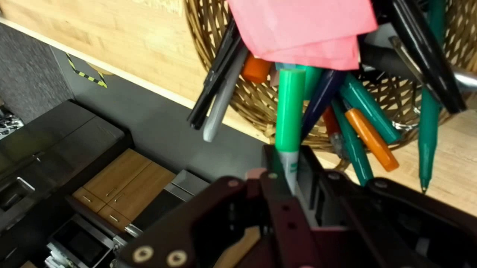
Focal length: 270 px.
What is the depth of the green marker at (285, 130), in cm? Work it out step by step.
Real size ~ 1.3 cm
Edge pixels: (276, 130), (300, 132)
Apparent size = sqrt((300 - 276)**2 + (132 - 130)**2) = 24 px
Distance = focal length * real size / apparent size = 270 * 1.3 / 24 = 14.6 cm
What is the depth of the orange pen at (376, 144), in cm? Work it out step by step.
Real size ~ 4.9 cm
Edge pixels: (343, 102), (395, 168)
Apparent size = sqrt((395 - 343)**2 + (168 - 102)**2) = 84 px
Distance = focal length * real size / apparent size = 270 * 4.9 / 84 = 15.8 cm
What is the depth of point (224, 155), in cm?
218.6
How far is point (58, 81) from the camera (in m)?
2.93
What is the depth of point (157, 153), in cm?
278.5
